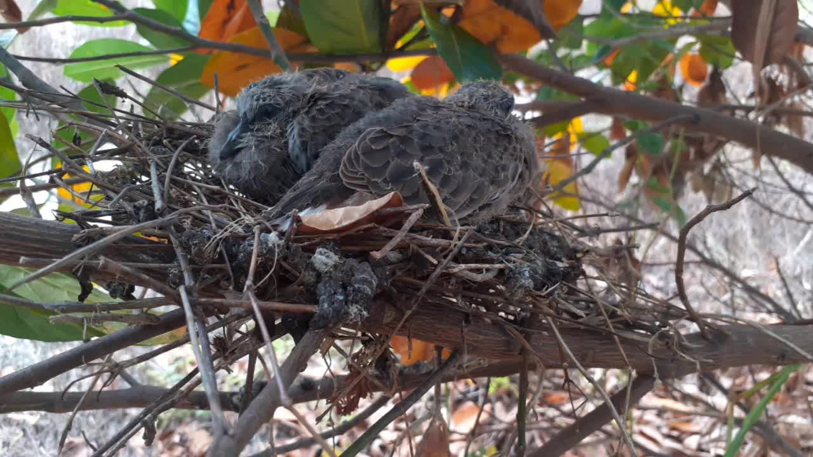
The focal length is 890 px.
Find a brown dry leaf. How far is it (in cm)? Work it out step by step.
Location: (248, 63)
Opposite edges: (202, 83), (301, 35)
Size in pixels = √((301 - 202)² + (83 - 35)²) = 110 px
Actual size ≈ 6.8 cm
Distance from the camera = focal length × actual size / size in pixels = 890 × 6.8 / 110 = 55.0 cm
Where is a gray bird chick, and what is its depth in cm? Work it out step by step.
Location: (434, 142)
Opposite edges: (268, 213), (531, 138)
Size in pixels = √((531 - 268)² + (213 - 138)²) = 273 px
Actual size ≈ 12.9 cm
Distance from the camera = focal length × actual size / size in pixels = 890 × 12.9 / 273 = 42.1 cm
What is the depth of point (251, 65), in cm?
55.0
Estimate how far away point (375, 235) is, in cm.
34.2
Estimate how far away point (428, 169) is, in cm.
40.0
